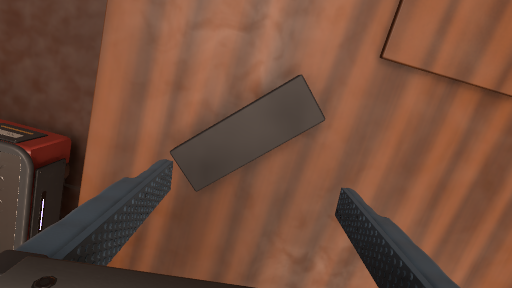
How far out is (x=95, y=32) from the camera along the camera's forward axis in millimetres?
700

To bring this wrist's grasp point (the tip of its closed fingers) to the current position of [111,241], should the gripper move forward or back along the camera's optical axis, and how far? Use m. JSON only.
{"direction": "back", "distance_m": 0.088}

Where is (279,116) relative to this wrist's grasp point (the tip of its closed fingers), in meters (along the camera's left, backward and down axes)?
(-0.023, -0.050, -0.061)

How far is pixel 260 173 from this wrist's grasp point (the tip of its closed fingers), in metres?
0.081

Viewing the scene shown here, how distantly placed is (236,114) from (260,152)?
1.74 inches

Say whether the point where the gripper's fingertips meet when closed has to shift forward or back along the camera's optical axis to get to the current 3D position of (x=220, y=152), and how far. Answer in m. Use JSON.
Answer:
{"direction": "forward", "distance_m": 0.058}

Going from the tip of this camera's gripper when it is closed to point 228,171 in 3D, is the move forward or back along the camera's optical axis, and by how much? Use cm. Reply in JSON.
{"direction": "forward", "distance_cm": 6.2}

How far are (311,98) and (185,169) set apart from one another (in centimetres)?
14.2

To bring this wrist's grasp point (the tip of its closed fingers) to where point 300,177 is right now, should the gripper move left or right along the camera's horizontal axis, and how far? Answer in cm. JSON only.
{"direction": "right", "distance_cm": 4.8}

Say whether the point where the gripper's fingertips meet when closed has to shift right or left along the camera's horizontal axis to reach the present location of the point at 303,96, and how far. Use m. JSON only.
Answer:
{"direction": "right", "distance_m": 0.045}

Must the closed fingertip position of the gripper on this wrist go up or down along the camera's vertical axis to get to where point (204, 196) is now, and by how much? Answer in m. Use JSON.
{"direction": "down", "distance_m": 0.023}

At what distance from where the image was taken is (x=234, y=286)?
71mm

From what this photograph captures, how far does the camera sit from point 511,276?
31.1cm

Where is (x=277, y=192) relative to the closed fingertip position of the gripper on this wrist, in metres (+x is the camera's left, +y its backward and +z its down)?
(-0.024, -0.086, 0.019)

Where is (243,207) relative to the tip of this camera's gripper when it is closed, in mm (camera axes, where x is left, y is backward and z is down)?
(14, -90, 36)

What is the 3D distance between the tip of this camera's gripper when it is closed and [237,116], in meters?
0.081

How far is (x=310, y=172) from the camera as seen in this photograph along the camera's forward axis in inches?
11.26

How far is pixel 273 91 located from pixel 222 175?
3.83 inches

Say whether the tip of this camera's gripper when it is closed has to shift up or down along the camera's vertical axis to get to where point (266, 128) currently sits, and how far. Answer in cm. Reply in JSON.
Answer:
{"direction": "up", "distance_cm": 4.9}

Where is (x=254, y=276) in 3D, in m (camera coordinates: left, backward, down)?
(0.002, -0.315, 0.157)
